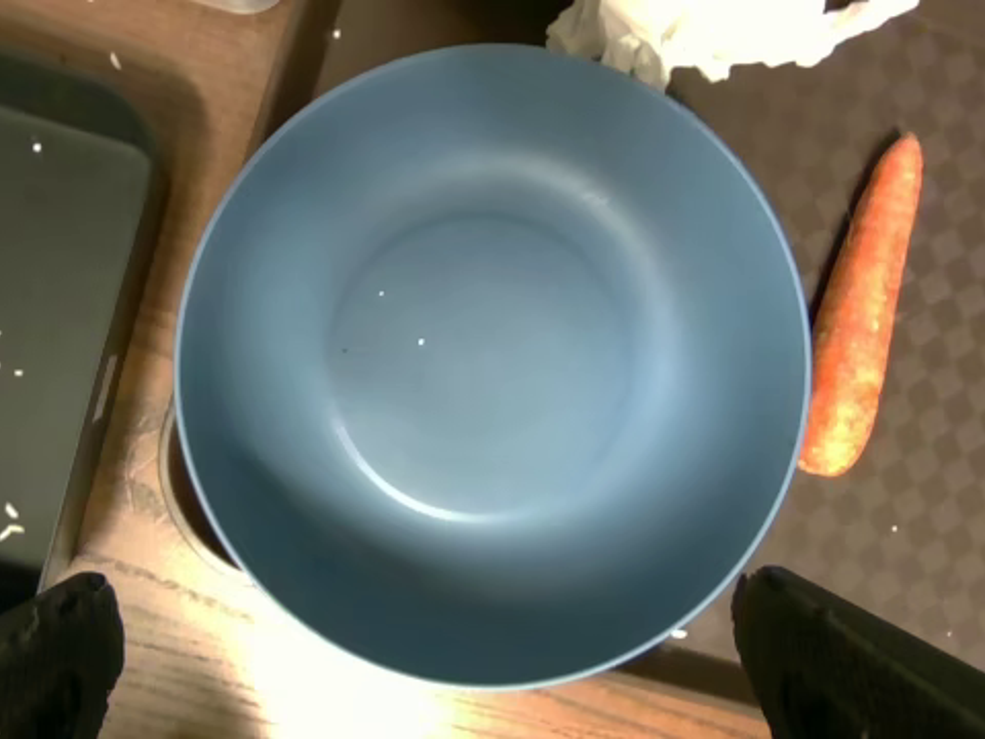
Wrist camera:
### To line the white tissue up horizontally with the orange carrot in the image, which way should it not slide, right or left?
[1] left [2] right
[1]

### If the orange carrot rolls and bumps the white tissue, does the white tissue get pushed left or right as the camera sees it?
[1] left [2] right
[1]

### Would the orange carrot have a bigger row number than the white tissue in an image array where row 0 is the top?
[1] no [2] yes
[2]

